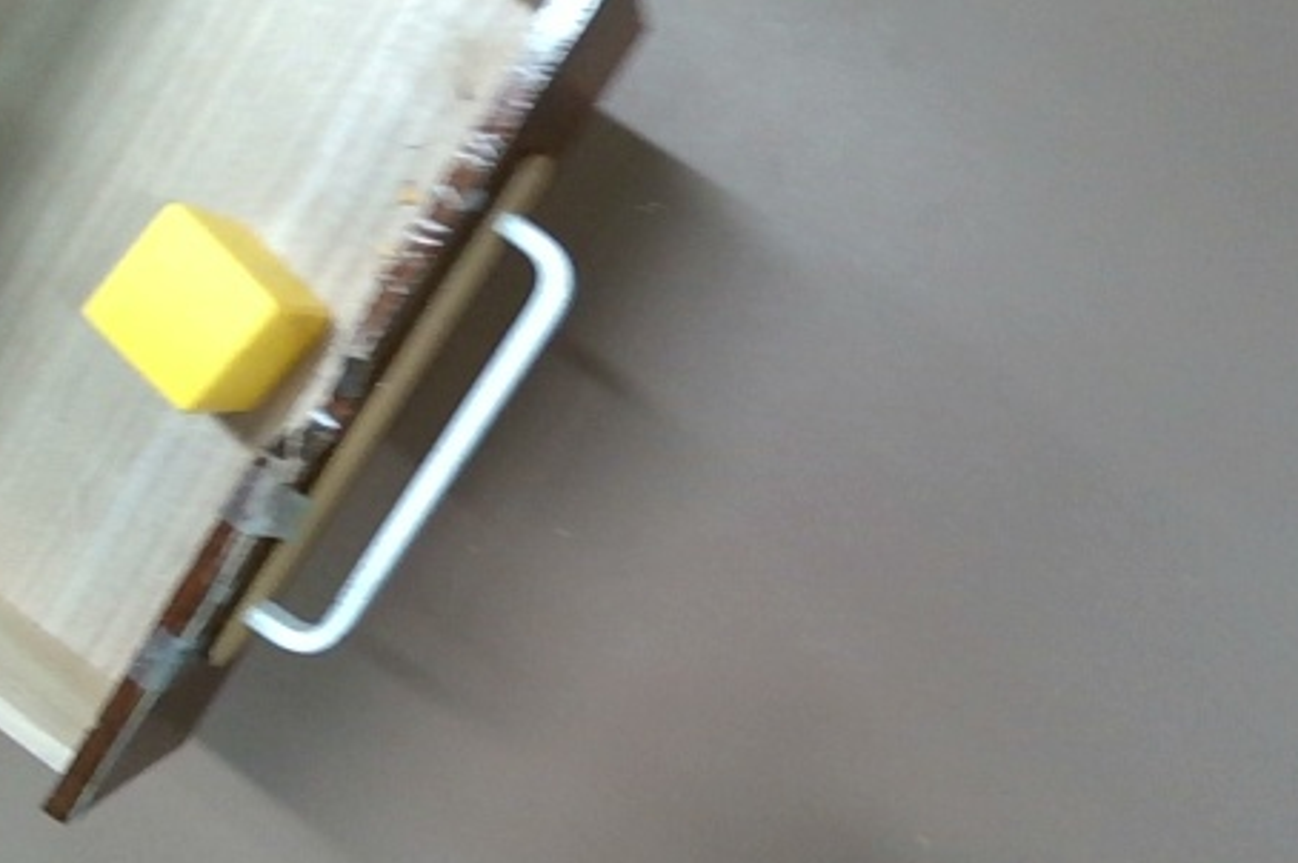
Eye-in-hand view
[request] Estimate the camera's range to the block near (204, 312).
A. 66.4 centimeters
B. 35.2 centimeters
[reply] B. 35.2 centimeters
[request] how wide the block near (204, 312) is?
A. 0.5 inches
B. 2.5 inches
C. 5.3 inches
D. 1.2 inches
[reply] B. 2.5 inches
